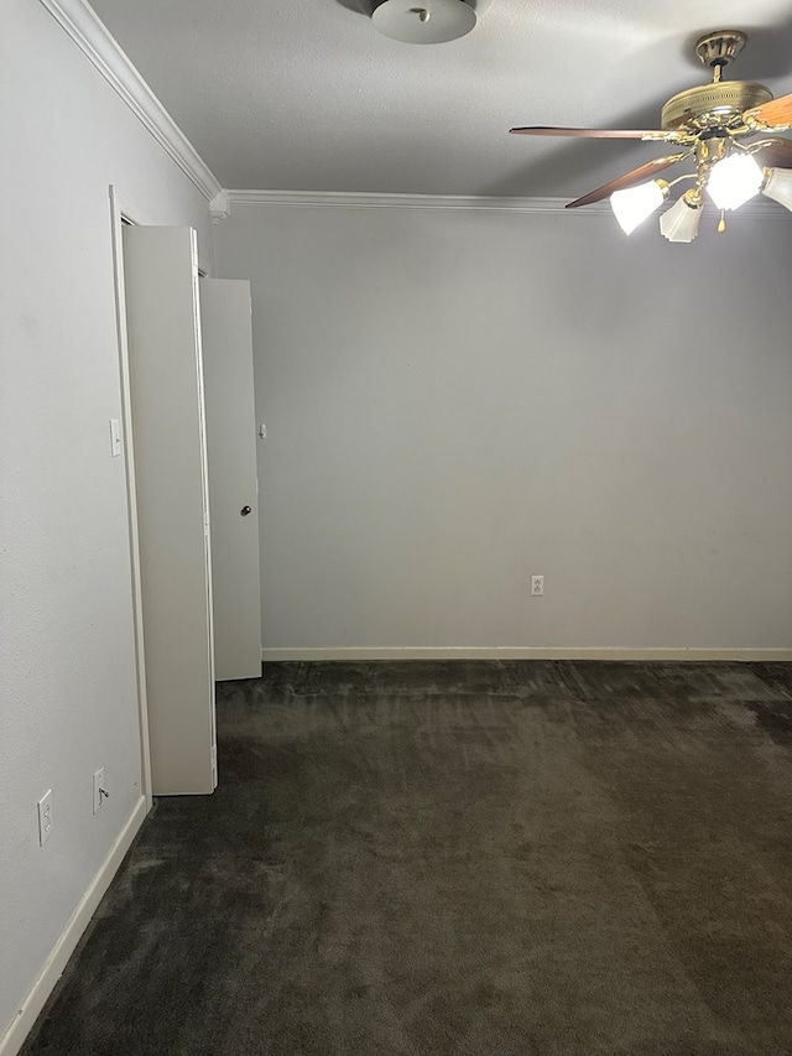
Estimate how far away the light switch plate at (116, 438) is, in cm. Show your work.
Edges: (115, 418), (117, 457)
Real size: about 12.2 cm
Apparent size = sqrt((117 - 115)^2 + (457 - 418)^2) = 39 px
Focal length: about 760 px
Depth = focal length * real size / apparent size = 760 * 12.2 / 39 = 237.7 cm
